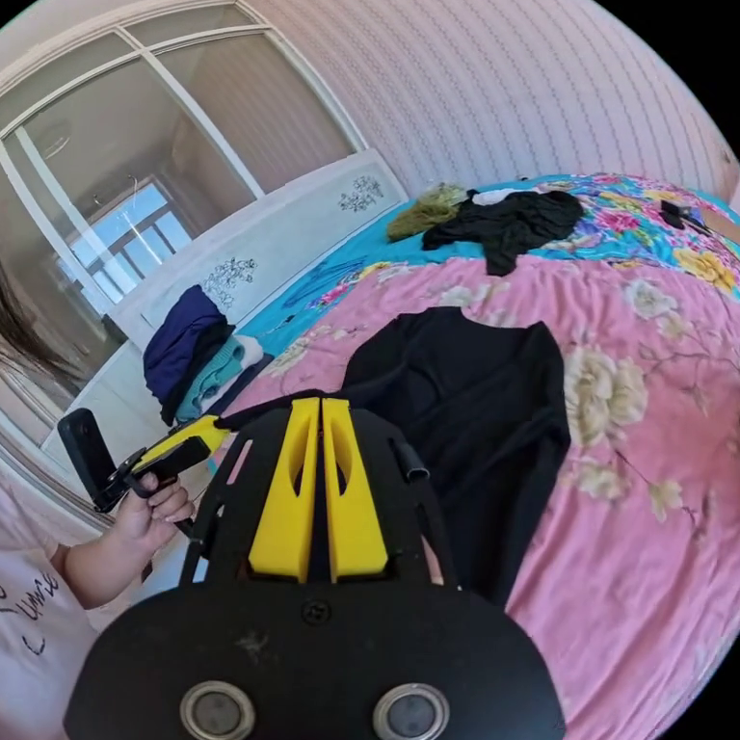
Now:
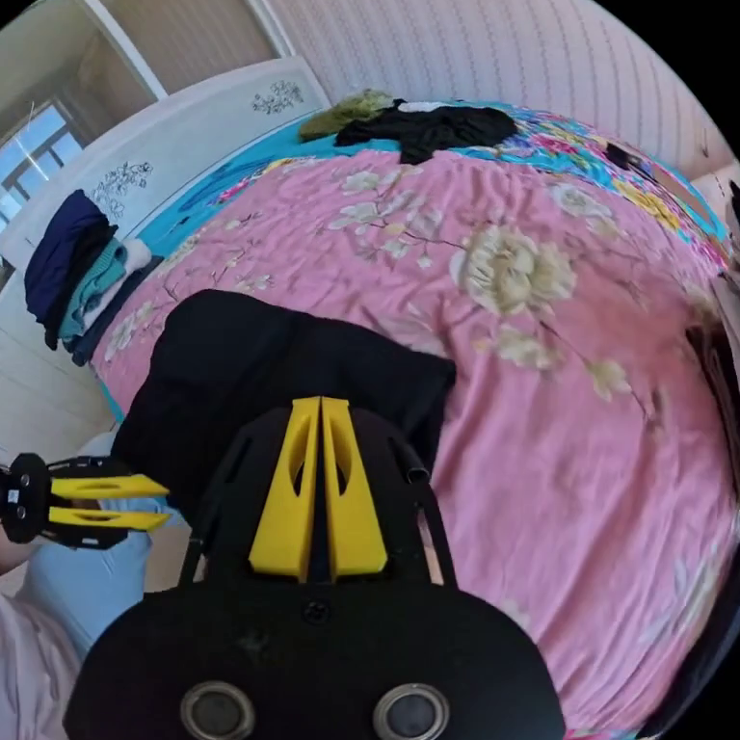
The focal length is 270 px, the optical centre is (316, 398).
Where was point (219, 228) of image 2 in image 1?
[327, 336]
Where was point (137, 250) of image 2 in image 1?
[252, 348]
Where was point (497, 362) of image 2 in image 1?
[576, 495]
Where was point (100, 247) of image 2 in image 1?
[219, 344]
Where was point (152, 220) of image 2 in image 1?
[259, 312]
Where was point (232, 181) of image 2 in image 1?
[330, 282]
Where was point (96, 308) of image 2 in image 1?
[213, 397]
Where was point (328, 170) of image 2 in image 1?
[422, 282]
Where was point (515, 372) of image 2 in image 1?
[590, 503]
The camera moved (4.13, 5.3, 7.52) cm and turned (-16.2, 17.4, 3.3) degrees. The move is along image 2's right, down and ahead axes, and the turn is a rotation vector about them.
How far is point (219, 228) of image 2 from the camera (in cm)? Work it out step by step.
In image 1: (327, 336)
Lens distortion: too large to triangulate
Depth ≈ 58.1 cm
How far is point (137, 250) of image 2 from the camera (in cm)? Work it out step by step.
In image 1: (252, 348)
Lens distortion: too large to triangulate
Depth ≈ 56.3 cm
